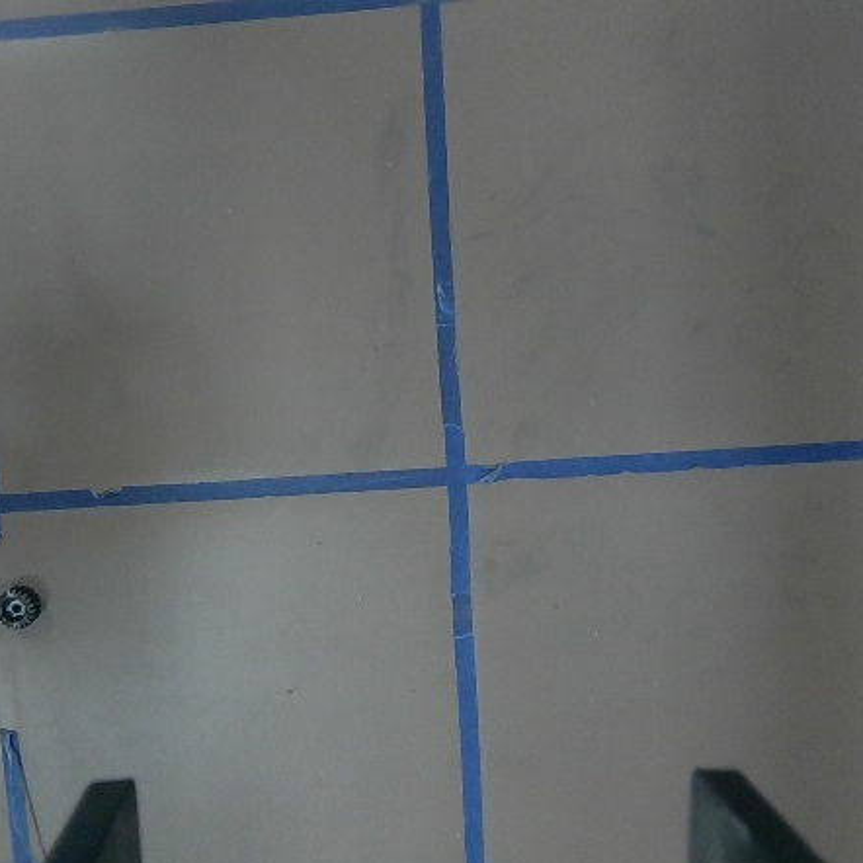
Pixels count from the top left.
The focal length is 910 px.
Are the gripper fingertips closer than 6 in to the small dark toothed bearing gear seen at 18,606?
No.
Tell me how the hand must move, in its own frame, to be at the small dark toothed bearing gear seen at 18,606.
Left: 7.2 in, down: 2.0 in and forward: 12.4 in.
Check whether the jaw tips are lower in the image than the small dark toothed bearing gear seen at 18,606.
Yes.
